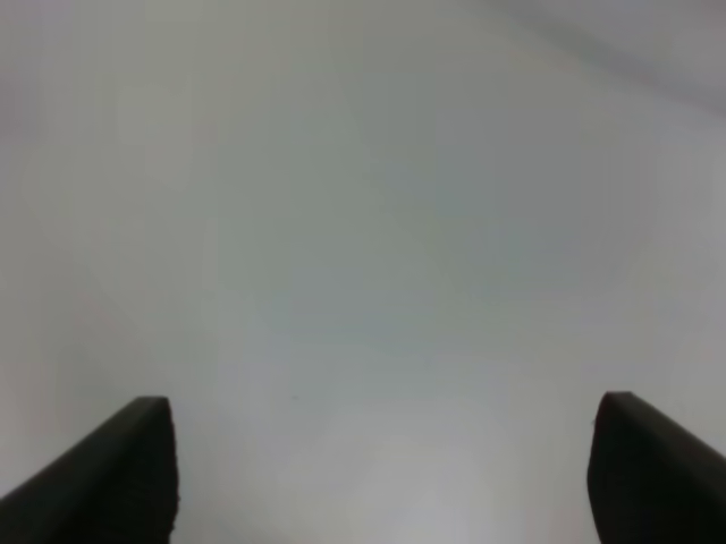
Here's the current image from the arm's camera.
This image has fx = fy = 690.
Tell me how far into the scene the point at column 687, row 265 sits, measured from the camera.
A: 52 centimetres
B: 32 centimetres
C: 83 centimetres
B
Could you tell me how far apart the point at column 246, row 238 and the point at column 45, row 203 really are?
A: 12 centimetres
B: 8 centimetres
B
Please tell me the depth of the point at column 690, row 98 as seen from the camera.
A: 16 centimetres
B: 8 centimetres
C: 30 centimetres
C
